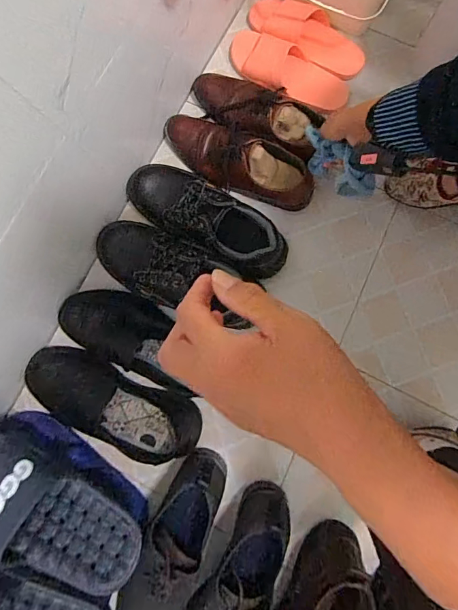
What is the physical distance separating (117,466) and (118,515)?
0.11 meters

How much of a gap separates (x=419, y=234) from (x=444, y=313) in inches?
5.44

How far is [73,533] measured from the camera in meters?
0.63

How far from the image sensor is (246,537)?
721 millimetres

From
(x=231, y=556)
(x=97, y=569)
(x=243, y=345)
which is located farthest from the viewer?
(x=231, y=556)

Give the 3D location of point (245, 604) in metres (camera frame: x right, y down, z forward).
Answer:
(0.024, 0.353, 0.658)

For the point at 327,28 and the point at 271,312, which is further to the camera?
the point at 327,28

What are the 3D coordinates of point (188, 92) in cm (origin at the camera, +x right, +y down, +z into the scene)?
(-7.6, -40.3, 73.3)

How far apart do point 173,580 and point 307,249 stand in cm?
49.9

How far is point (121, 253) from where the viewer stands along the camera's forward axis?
0.67 meters

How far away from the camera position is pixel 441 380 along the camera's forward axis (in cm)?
73.3

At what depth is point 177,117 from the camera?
697 millimetres

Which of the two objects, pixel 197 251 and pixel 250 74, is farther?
pixel 250 74

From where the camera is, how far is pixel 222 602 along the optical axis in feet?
2.15

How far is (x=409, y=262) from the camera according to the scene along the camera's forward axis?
75.1cm

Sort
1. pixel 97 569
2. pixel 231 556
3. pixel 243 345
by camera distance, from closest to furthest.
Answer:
1. pixel 243 345
2. pixel 97 569
3. pixel 231 556

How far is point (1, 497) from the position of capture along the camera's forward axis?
0.58m

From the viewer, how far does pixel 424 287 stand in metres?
0.74

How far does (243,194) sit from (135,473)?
47.4 cm

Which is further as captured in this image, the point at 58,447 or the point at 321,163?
the point at 58,447

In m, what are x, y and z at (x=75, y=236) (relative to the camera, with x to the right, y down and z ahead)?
(-0.273, -0.134, 0.774)

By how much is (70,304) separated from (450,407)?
63.5cm

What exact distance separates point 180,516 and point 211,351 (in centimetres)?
50.1
